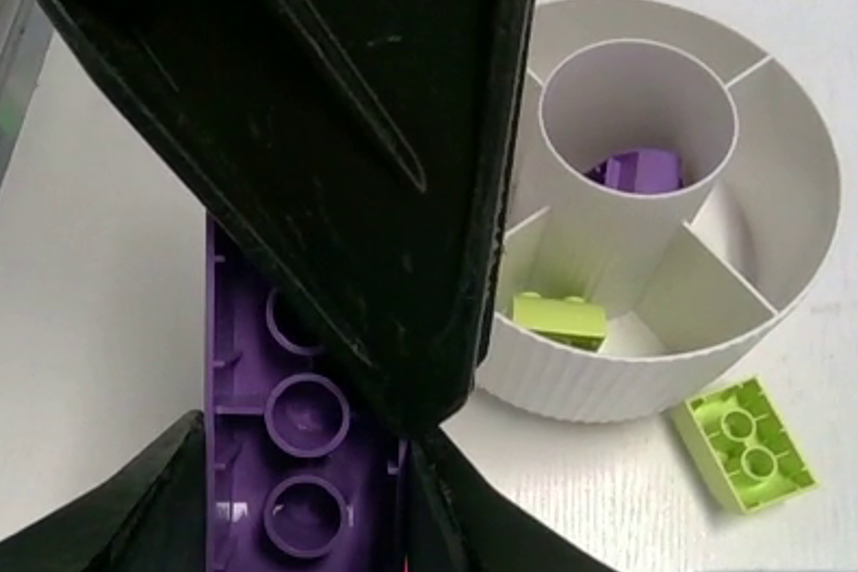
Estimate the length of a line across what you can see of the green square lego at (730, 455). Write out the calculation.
Real size ≈ 3.6 cm
Edge pixels: (701, 471), (783, 427)
Size in the image = √((783 − 701)² + (471 − 427)²) = 93 px
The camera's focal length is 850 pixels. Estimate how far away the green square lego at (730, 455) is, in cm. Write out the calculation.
Distance = focal length × real size ÷ size in the image = 850 × 3.6 ÷ 93 = 32.9 cm
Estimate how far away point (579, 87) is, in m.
0.29
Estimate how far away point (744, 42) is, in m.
0.31
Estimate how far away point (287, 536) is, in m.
0.13
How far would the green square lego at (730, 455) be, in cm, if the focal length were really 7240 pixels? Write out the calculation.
Distance = focal length × real size ÷ size in the image = 7240 × 3.6 ÷ 93 = 280.3 cm
